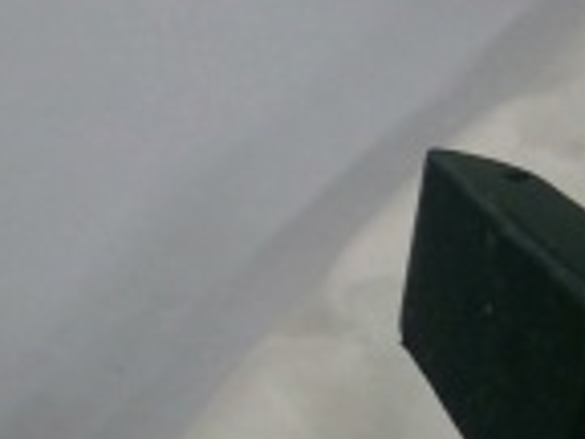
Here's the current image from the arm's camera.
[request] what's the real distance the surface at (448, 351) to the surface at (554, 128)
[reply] 96 mm
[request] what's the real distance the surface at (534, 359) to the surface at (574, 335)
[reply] 6 mm
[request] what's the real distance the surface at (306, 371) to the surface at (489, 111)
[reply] 71 mm
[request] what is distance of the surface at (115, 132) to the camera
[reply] 169 mm
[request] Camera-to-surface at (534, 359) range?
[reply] 90 mm
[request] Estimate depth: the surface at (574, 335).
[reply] 85 mm
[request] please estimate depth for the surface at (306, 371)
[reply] 152 mm
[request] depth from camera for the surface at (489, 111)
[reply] 191 mm
